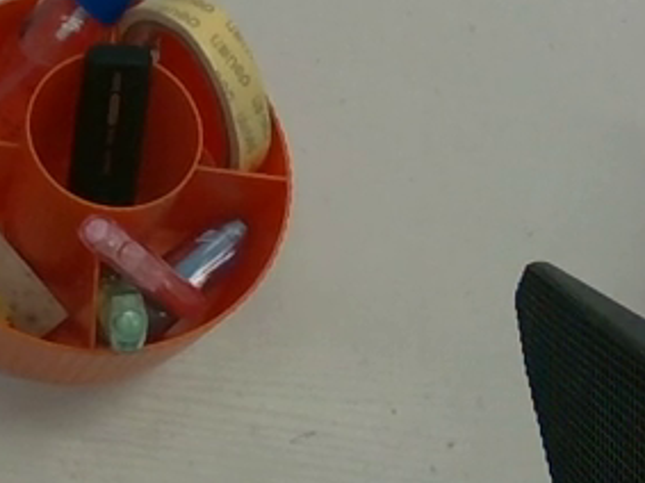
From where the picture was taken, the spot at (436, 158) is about 0.505 meters away.
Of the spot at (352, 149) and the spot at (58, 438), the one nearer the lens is the spot at (58, 438).
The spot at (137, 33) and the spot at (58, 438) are 0.174 meters apart.
